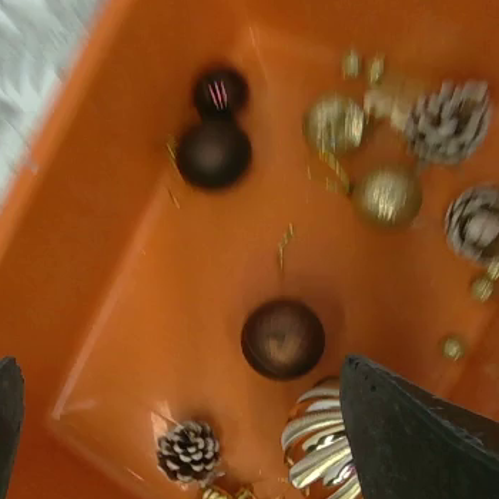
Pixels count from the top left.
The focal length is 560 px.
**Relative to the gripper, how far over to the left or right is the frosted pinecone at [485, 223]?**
16.0 cm right

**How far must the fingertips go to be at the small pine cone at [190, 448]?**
18.6 cm

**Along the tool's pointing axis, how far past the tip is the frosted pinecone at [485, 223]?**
13.7 cm

